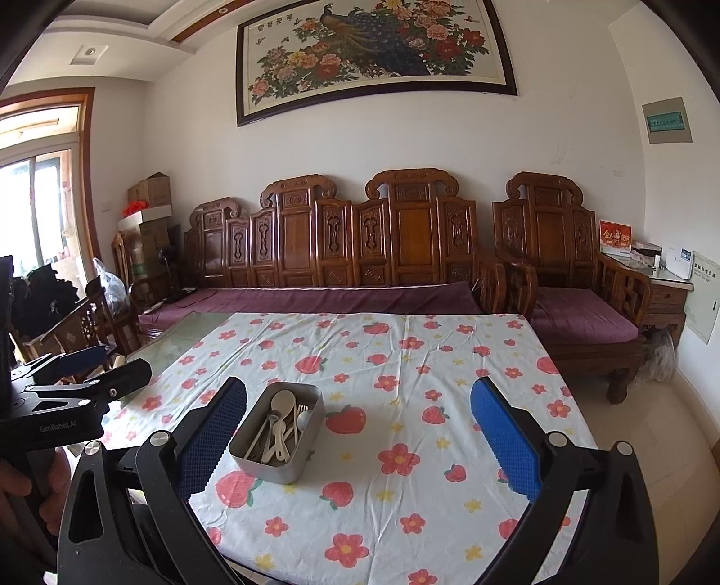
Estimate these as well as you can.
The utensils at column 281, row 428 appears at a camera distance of 0.5 m.
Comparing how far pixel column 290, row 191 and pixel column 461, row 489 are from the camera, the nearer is pixel column 461, row 489.
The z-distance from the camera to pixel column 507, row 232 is 1.3 m.
